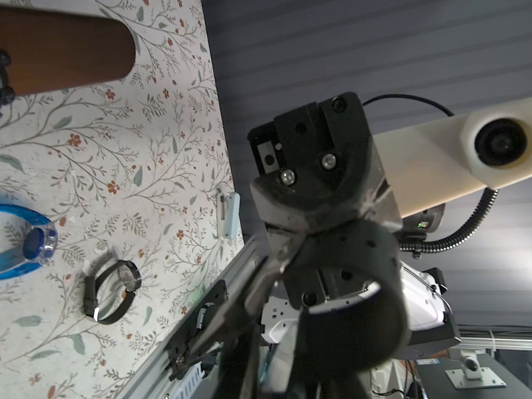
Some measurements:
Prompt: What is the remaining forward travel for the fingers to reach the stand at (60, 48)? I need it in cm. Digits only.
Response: 13.8

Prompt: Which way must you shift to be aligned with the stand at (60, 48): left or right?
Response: left

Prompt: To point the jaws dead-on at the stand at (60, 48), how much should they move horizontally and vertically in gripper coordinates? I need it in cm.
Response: 14.8 left, 7.8 up

